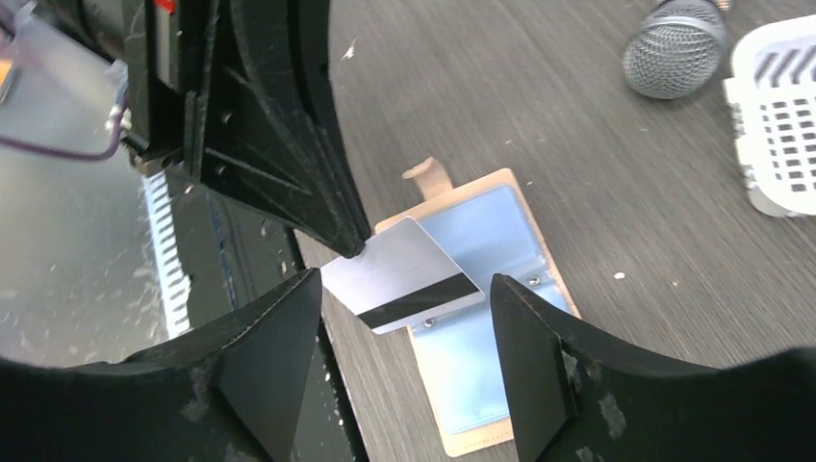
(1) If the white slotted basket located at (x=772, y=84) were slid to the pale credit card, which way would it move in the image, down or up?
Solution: down
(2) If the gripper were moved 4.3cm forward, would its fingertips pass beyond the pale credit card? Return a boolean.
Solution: True
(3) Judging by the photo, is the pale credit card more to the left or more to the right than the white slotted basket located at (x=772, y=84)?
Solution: left
